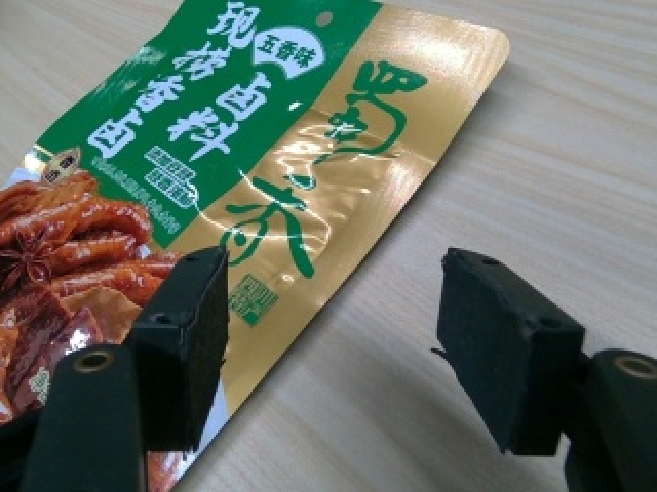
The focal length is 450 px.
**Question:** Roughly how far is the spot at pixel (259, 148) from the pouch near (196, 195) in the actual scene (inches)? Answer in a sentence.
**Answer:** It's about 1.2 inches.

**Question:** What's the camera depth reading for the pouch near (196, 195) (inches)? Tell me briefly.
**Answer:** Estimated at 6.5 inches.

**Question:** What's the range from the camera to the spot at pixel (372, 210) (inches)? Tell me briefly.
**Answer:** Roughly 6.1 inches.

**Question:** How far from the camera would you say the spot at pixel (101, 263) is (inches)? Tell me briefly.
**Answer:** Roughly 6.2 inches.

